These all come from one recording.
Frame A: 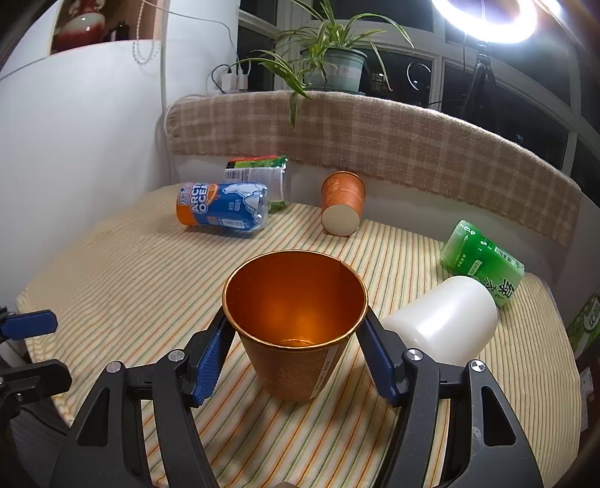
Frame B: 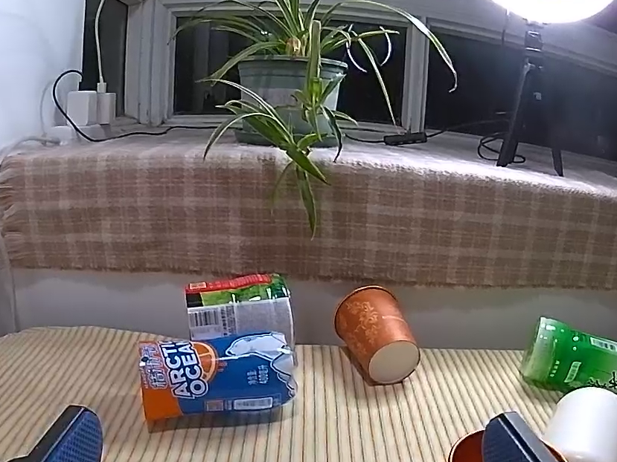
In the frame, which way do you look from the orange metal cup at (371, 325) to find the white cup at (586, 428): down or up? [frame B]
down
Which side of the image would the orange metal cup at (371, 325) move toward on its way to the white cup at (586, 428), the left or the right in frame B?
right
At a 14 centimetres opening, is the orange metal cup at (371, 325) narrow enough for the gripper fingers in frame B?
yep
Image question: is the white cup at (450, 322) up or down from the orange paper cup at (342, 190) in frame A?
down
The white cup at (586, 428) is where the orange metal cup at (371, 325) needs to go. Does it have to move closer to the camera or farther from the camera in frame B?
closer
